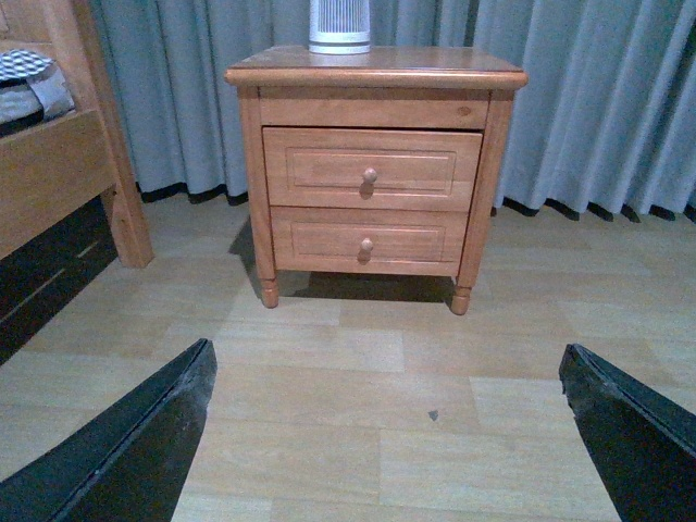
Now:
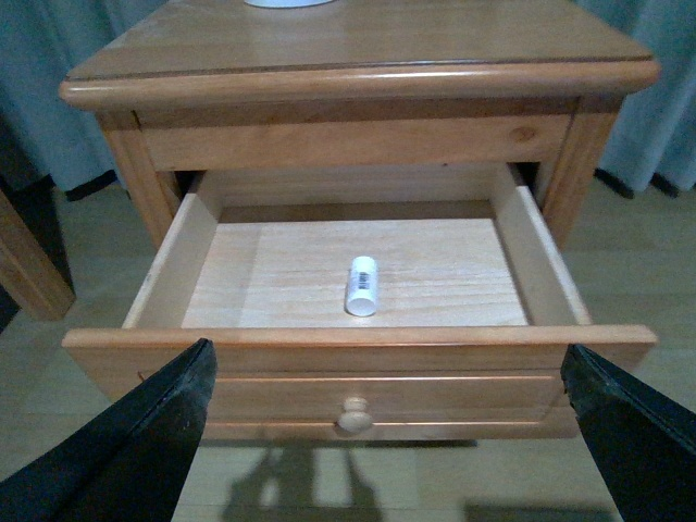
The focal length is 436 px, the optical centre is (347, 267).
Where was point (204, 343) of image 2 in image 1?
on the gripper
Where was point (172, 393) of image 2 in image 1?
on the gripper
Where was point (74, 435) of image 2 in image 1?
on the gripper
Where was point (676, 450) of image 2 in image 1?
on the gripper
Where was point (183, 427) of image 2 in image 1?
on the gripper
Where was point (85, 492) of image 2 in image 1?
on the gripper
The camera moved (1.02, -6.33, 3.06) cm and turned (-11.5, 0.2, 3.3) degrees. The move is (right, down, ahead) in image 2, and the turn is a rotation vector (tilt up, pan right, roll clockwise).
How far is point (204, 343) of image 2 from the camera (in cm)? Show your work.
In image 1: it moves with the camera, so can't triangulate
Estimated depth ≈ 9.7 cm
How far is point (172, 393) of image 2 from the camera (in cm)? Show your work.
In image 1: it moves with the camera, so can't triangulate
Estimated depth ≈ 8.0 cm
